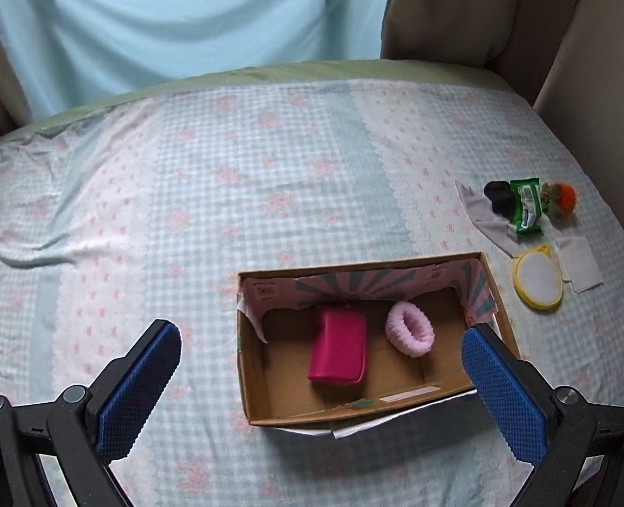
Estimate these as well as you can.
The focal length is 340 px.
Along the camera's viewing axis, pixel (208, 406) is 39 cm out.
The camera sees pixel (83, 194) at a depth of 55 cm.
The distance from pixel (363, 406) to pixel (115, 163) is 63 cm.
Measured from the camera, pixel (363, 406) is 33 cm away.
